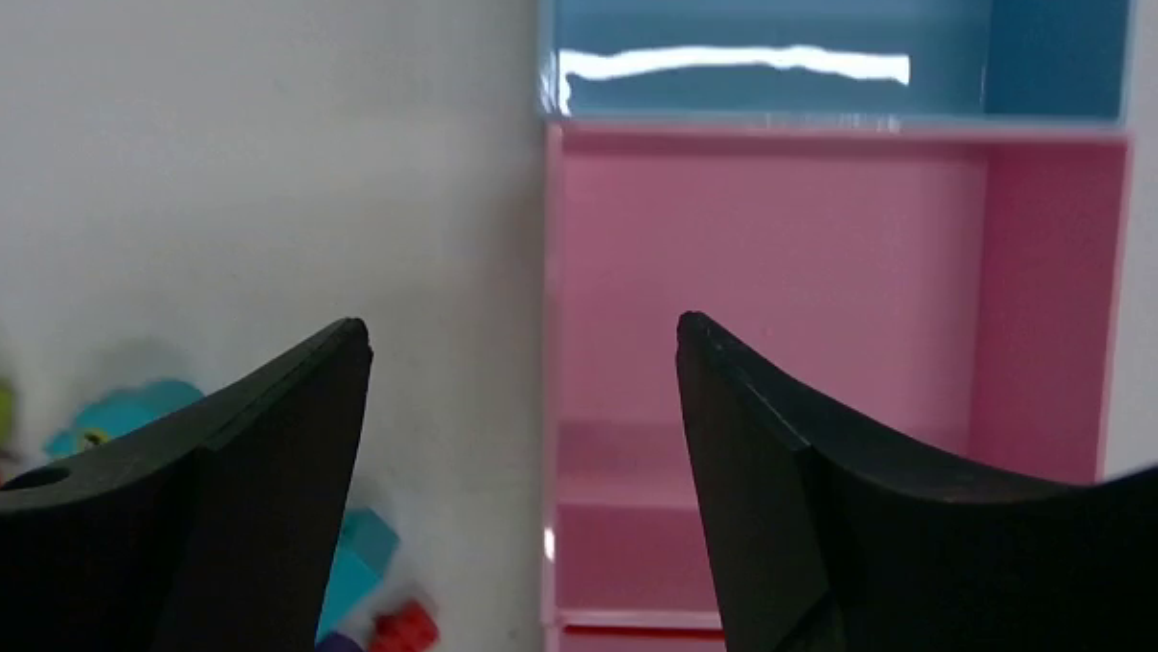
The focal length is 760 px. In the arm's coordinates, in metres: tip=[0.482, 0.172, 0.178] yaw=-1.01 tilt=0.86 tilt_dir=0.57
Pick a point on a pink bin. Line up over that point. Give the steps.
Pink bin: at (1045, 269)
Spot straight below the gripper: (540, 277)
Error right in the picture ≈ 0.170 m
Error up in the picture ≈ 0.003 m
Picture right, in the arm's axes = (cos(yaw), sin(yaw)) = (cos(-1.01), sin(-1.01)) = (0.532, -0.847)
Picture up, in the arm's axes = (-sin(yaw), cos(yaw)) = (0.847, 0.532)
Move = error right × picture right + error up × picture up = 0.170 × (0.532, -0.847) + 0.003 × (0.847, 0.532) = (0.093, -0.142) m
New position = tip + move = (0.482, 0.172) + (0.093, -0.142) = (0.575, 0.030) m
Distance to move = √(0.093² + (-0.142)²) = 0.170 m
Lined up already (within 0.02 m)? 0.170 ≥ 0.02, so no
